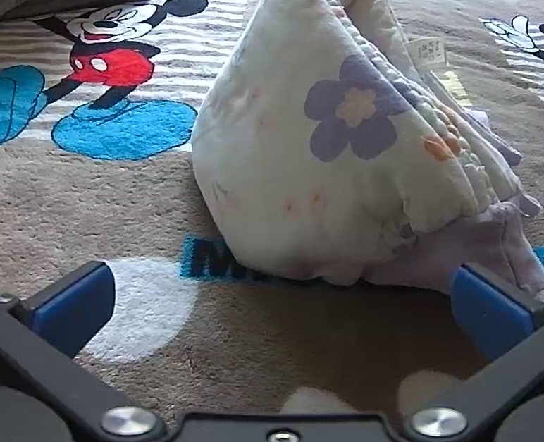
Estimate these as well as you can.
Question: How far away from the viewer does the point at column 335, row 6 sit (millimetres)? Roughly is fine.
Answer: 260 mm

Question: I'd like to know the distance between the point at column 267, row 267 and the point at column 326, row 20. Give it in millimetres. Roughly is fine.
Answer: 138 mm

Question: How far is the point at column 174, row 311 from me, looking through this camera (millimetres)? Roughly is fine.
Answer: 280 mm

Question: Find the real distance, not the image one, between the point at column 174, row 311 and the point at column 323, row 281. Give it in millimetres. Roughly is fine.
Answer: 86 mm

